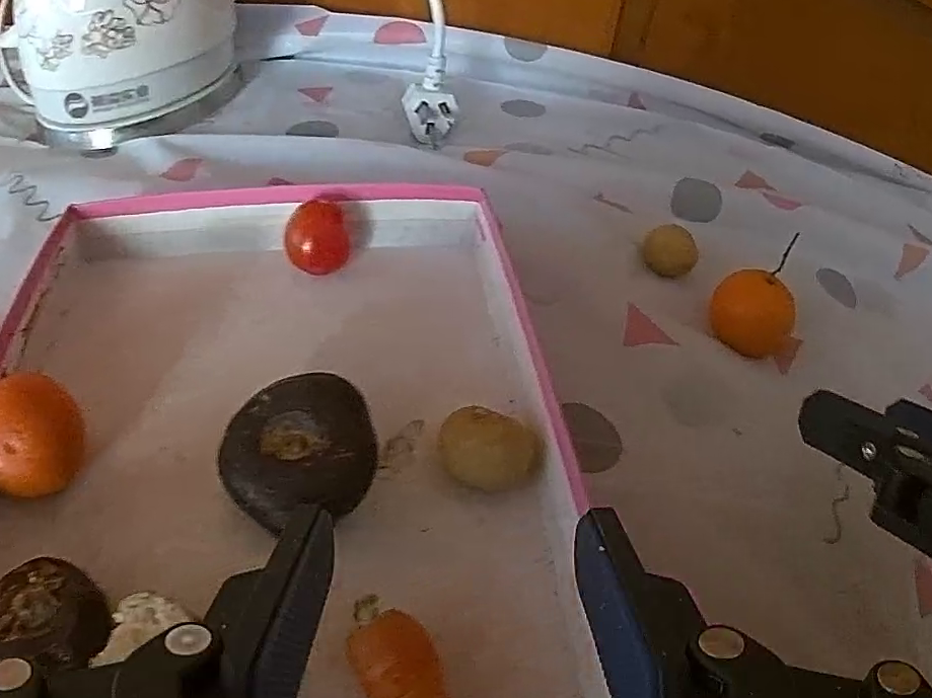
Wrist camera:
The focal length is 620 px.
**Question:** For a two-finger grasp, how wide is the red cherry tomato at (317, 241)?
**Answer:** 2.6cm.

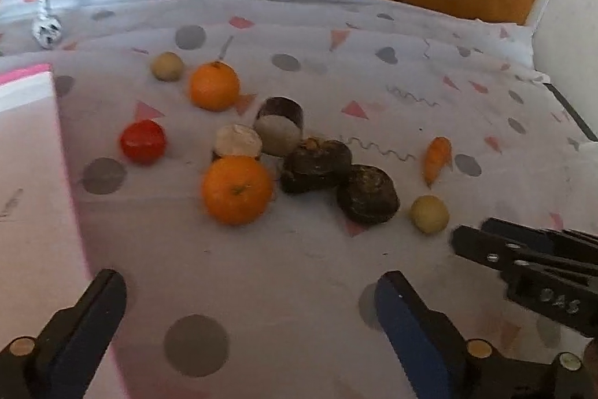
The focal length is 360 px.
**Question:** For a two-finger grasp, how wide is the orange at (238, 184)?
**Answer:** 3.9cm.

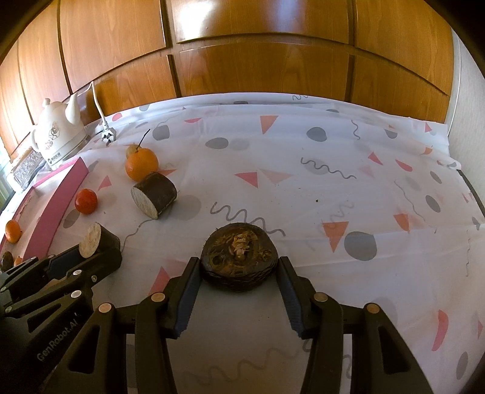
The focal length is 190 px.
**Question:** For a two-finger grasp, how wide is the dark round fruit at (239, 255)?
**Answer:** 4.5cm.

